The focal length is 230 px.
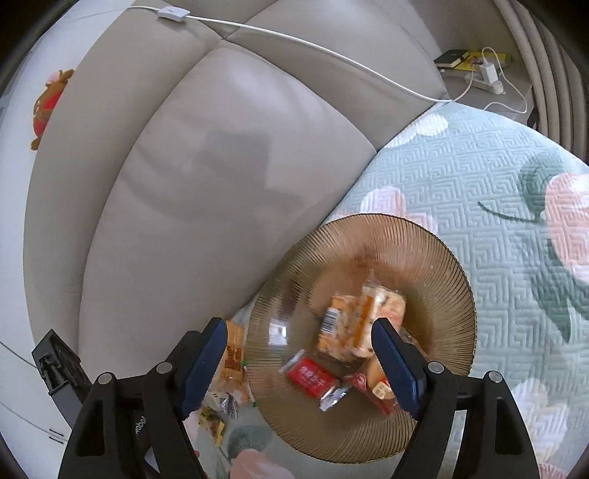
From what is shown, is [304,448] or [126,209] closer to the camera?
[304,448]

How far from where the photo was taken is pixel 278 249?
1.332 ft

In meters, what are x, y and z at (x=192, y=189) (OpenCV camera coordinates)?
(-0.160, -0.098, 0.322)

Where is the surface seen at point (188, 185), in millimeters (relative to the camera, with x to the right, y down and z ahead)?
(-166, -104, 317)

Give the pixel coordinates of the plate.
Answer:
[435, 258]

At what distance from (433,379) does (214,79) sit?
399 mm

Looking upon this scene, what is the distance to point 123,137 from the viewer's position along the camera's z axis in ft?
0.81

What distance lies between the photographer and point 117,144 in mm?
248

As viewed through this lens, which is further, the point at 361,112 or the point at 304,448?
the point at 361,112

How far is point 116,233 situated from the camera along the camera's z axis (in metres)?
0.32

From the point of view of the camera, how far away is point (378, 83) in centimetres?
27.2

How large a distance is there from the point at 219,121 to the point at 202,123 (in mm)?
27

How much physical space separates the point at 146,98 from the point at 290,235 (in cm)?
33.9

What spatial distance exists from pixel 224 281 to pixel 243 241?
0.09 meters

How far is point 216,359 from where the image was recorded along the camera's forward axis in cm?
8.8

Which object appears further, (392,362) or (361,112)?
(361,112)

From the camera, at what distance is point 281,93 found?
0.931 feet

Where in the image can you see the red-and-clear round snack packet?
(375, 387)

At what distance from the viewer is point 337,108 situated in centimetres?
30.3
